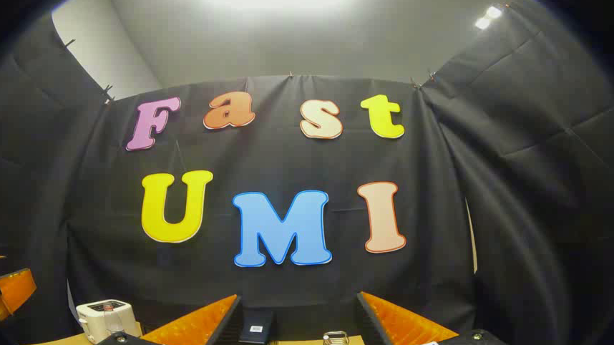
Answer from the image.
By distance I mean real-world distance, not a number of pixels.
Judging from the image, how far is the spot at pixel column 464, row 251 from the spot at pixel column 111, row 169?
The vector from the spot at pixel column 464, row 251 to the spot at pixel column 111, row 169 has a length of 62.3 in.
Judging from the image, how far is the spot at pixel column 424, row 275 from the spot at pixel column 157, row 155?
The vector from the spot at pixel column 424, row 275 to the spot at pixel column 157, row 155 has a length of 46.8 in.
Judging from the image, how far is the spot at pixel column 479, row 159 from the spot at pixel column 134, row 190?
The vector from the spot at pixel column 479, row 159 to the spot at pixel column 134, row 190 has a length of 55.1 in.
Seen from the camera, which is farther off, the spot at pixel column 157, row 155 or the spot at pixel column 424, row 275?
In this photo, of the spot at pixel column 157, row 155 and the spot at pixel column 424, row 275, the more distant one is the spot at pixel column 157, row 155.
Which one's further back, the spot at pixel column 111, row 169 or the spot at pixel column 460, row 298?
As for the spot at pixel column 111, row 169 and the spot at pixel column 460, row 298, the farther away is the spot at pixel column 111, row 169.
